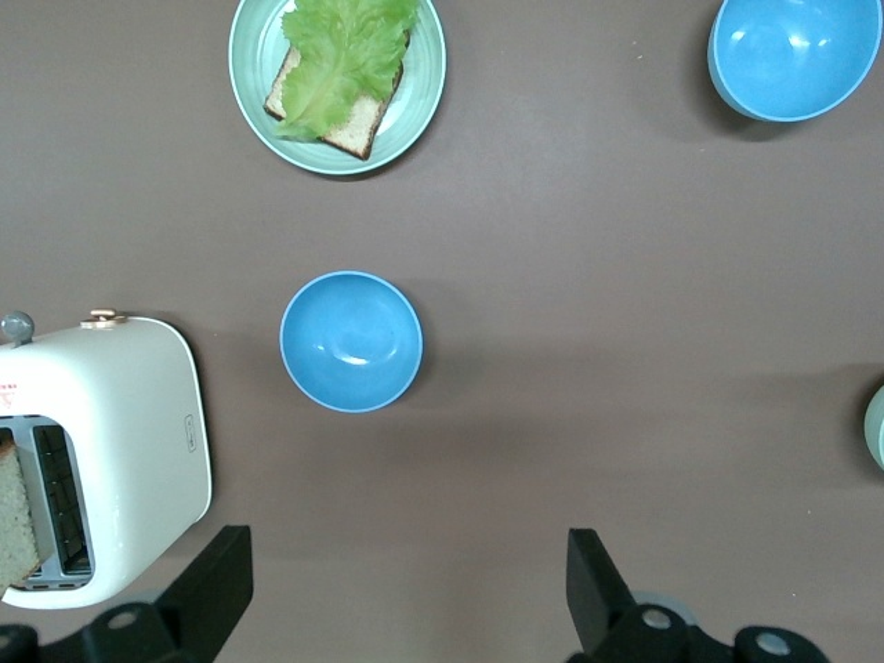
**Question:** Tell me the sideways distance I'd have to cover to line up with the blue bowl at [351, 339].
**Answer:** 8.6 cm to the left, roughly.

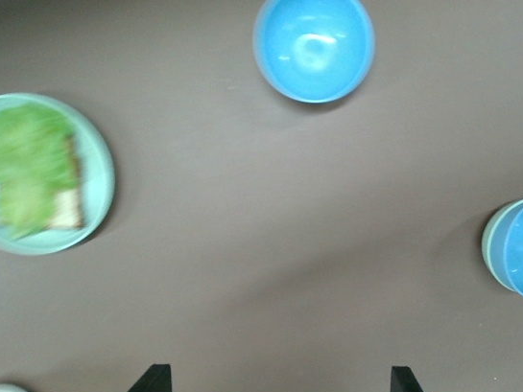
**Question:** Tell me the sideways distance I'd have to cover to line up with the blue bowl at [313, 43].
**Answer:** 1.9 cm to the right, roughly.

